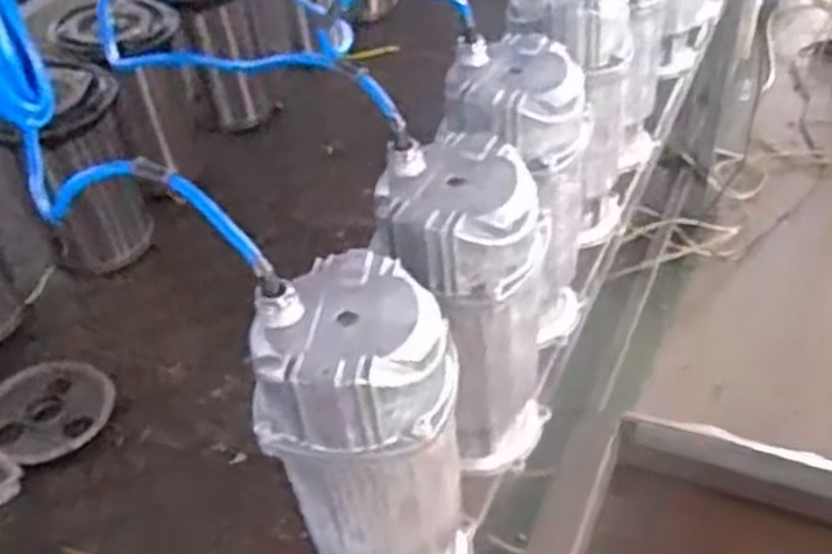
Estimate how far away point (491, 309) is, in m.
0.718
